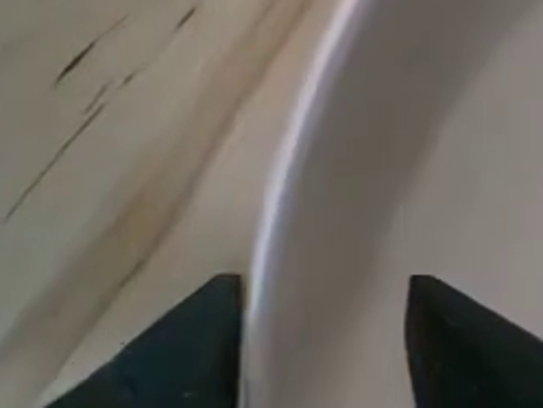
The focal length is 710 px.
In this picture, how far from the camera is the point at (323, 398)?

11.6 cm.

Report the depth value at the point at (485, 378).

7.8 cm.

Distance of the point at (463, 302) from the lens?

9.5 cm.

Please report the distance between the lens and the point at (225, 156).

11.0 cm.

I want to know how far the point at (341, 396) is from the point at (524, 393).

5.2 cm.

